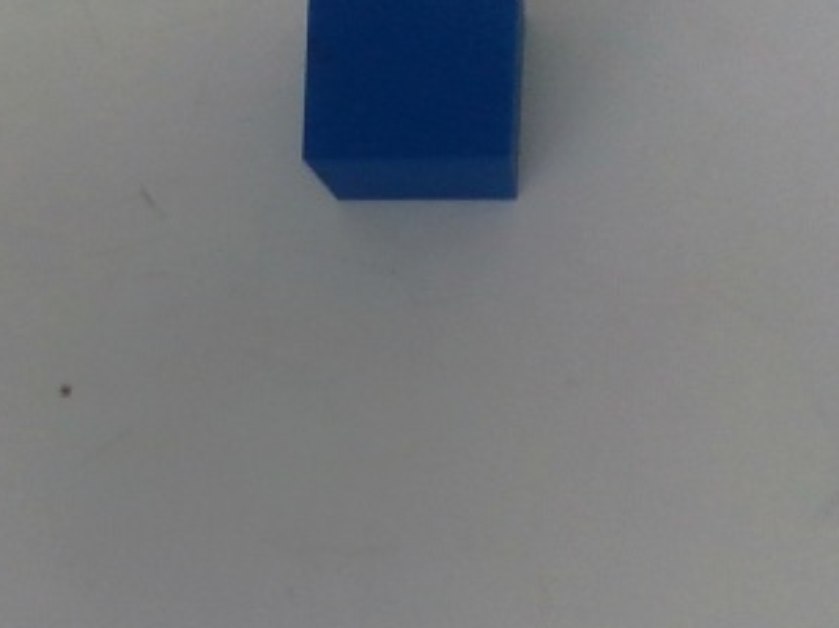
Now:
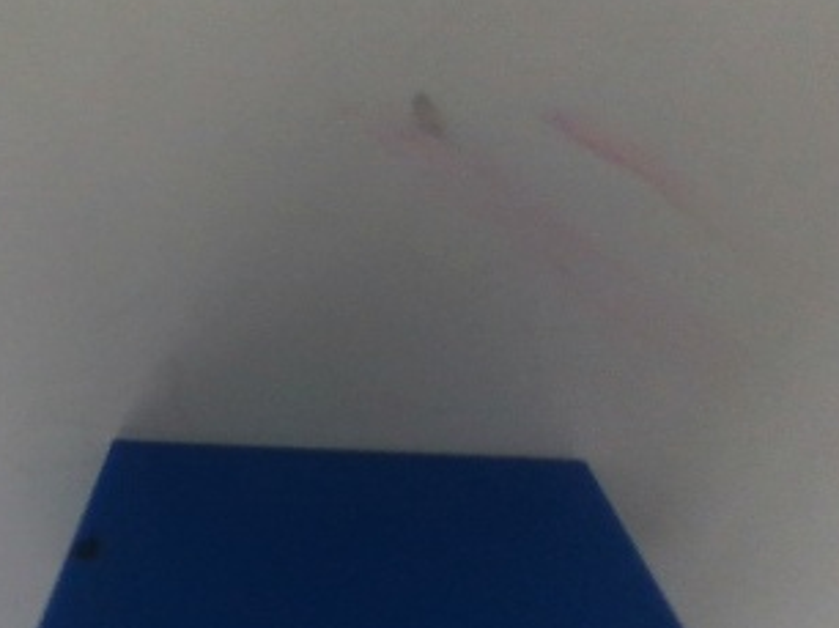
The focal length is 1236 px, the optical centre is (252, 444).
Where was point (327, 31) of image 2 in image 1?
out of view
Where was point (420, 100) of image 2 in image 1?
out of view
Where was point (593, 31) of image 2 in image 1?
out of view
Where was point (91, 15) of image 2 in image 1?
out of view
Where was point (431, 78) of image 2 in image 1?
out of view
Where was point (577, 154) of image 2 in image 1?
out of view
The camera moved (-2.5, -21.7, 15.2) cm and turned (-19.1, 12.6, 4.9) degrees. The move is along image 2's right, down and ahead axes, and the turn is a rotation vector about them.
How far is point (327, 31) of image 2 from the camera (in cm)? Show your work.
Match in image 1: out of view, so can't triangulate
Depth by eye ~ 11.7 cm
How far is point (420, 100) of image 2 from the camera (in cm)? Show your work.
Match in image 1: out of view, so can't triangulate
Depth by eye ~ 11.9 cm
